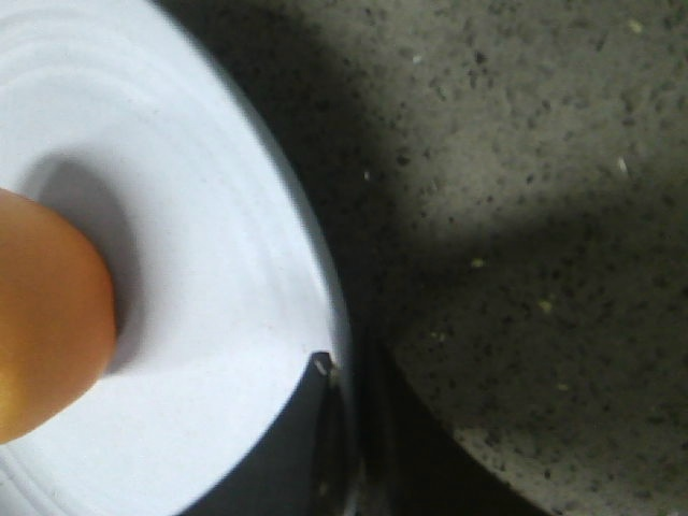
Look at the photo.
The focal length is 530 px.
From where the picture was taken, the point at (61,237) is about 15.0 cm away.
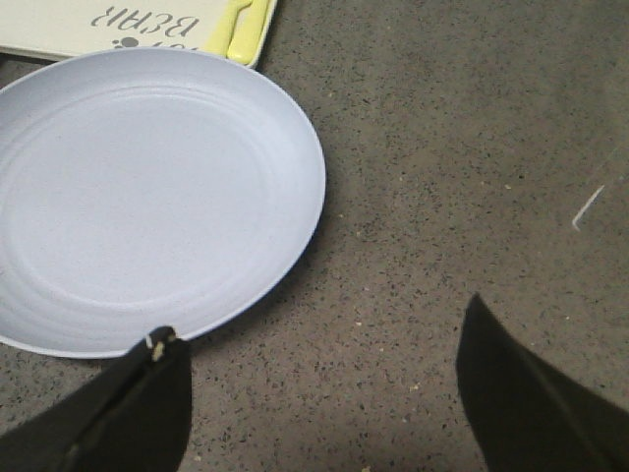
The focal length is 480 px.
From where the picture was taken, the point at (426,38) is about 42.2 cm away.
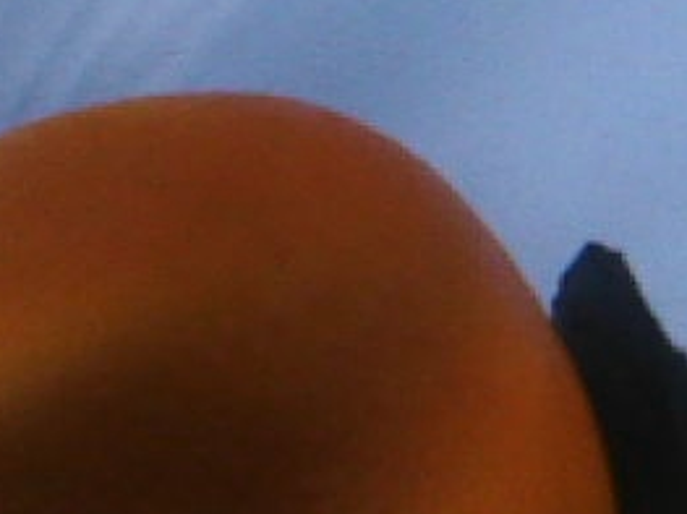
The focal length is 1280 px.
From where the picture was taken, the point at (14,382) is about 8.4 cm away.
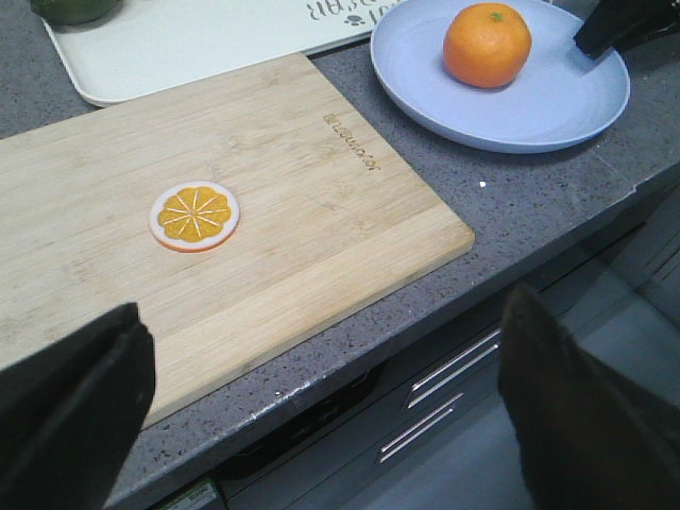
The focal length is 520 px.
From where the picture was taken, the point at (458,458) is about 105.5 cm away.
